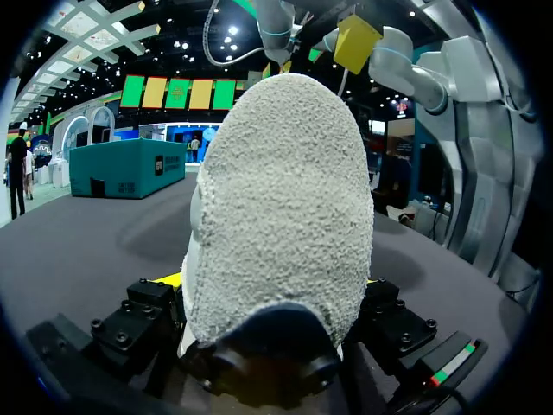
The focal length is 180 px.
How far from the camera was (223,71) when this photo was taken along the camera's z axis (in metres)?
4.506

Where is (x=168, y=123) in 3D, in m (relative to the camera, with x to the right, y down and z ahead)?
(-3.107, -2.564, 4.559)

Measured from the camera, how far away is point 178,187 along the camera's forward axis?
0.505 m

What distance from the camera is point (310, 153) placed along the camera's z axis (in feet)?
0.180

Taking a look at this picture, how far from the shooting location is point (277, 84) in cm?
5.6

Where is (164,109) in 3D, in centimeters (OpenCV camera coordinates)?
(-326.8, -301.3, 437.4)

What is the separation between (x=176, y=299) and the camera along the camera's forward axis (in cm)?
7.0

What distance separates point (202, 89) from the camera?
14.914 feet

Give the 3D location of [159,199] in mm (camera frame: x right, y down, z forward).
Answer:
(-257, -18, 368)

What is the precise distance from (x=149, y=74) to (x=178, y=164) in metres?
6.258

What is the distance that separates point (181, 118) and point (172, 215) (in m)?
5.743

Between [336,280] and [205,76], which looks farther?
[205,76]

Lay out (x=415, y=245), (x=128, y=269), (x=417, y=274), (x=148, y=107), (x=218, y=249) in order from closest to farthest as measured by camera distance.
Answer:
1. (x=218, y=249)
2. (x=128, y=269)
3. (x=417, y=274)
4. (x=415, y=245)
5. (x=148, y=107)

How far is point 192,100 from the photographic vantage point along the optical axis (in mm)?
4572

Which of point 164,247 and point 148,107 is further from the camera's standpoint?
point 148,107

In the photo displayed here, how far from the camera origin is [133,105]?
12.748ft

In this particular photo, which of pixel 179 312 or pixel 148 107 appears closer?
pixel 179 312

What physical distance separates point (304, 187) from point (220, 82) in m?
6.208

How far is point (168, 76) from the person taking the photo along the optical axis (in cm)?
400.6

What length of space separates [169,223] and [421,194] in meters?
1.503

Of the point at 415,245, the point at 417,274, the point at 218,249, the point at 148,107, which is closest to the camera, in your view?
the point at 218,249

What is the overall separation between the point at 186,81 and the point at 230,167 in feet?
20.728
